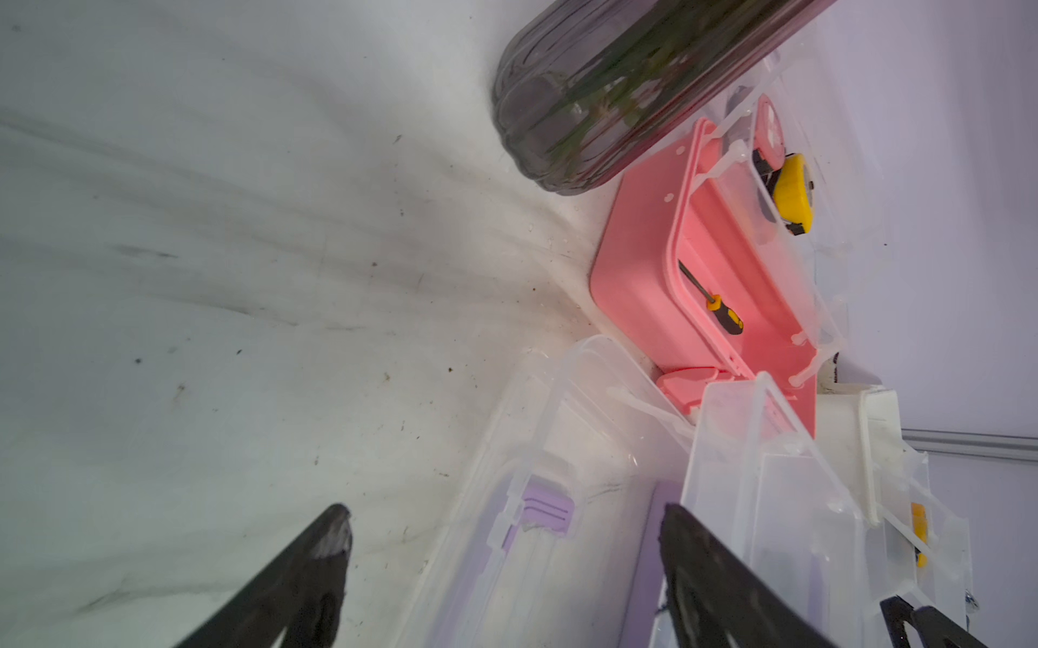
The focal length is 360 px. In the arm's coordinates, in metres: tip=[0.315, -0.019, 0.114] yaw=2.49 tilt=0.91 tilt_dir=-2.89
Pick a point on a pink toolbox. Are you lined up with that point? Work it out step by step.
Pink toolbox: pixel (697, 217)
Going straight down, the gripper lands at: (383, 470)
Offset right in the picture ≈ 0.280 m
Offset up in the picture ≈ 0.193 m
Picture right, in the arm's axes = (cos(yaw), sin(yaw)) = (cos(2.49), sin(2.49)) = (-0.795, 0.606)
Picture up, in the arm's axes = (-sin(yaw), cos(yaw)) = (-0.606, -0.795)
Move = offset right × picture right + offset up × picture up = 0.280 × (-0.795, 0.606) + 0.193 × (-0.606, -0.795) = (-0.340, 0.016) m
Target = tip + move = (0.315, -0.019) + (-0.340, 0.016) = (-0.025, -0.003) m
Distance to move = √((-0.340)² + 0.016²) = 0.340 m
Lined up (within 0.02 m)? 0.340 ≥ 0.02, so no
